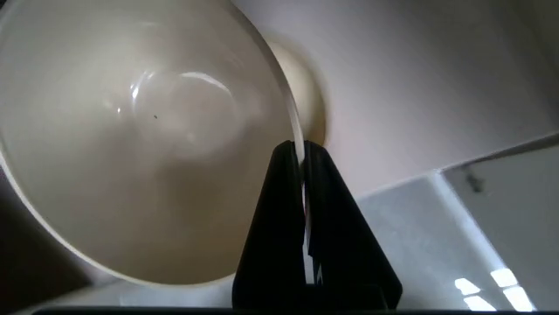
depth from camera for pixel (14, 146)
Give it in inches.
5.9 in
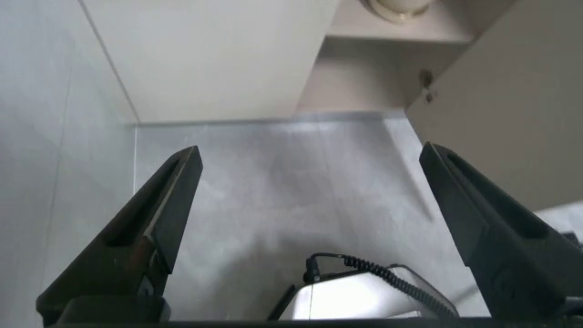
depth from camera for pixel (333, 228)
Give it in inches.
34.4 in
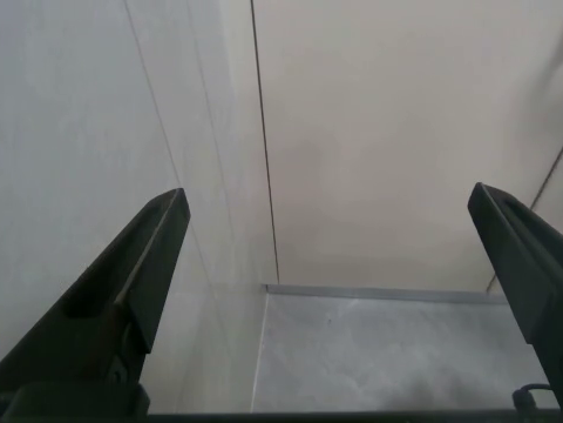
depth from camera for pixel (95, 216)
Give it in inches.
7.8 in
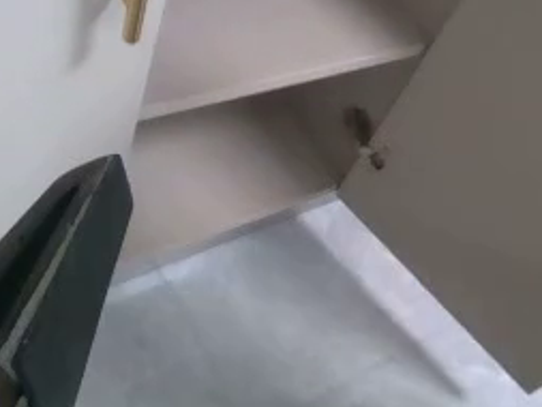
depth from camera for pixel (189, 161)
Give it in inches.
37.3 in
